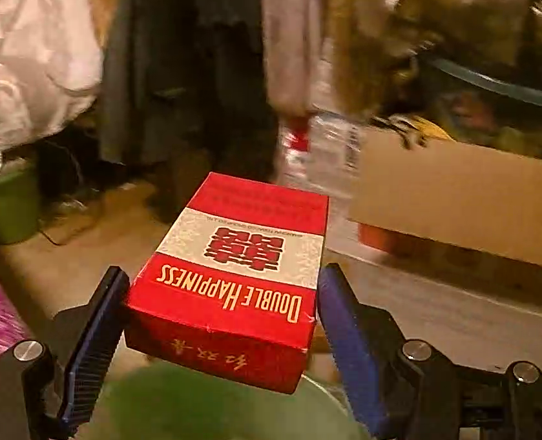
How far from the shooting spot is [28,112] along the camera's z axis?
1.146m

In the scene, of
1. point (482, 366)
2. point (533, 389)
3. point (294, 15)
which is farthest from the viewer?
point (294, 15)

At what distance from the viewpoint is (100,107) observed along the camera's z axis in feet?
3.686

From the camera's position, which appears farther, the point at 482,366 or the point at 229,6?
the point at 229,6

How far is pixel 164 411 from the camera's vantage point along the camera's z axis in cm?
35.9

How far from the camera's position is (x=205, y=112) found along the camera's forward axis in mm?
1185

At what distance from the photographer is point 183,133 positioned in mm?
1199

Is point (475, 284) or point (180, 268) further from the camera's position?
point (475, 284)

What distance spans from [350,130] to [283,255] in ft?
2.572

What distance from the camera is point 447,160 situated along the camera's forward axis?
47.8 cm

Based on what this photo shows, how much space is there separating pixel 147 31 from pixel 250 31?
299 millimetres

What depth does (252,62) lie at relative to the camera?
112.1 centimetres

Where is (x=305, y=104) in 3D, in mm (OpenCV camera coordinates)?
(107, -344, 1163)

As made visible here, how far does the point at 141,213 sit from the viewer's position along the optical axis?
154.9 cm

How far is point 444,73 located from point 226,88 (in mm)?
784

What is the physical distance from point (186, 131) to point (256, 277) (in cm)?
114.3

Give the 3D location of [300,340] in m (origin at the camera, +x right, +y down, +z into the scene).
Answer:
(0.008, 0.032, 0.102)
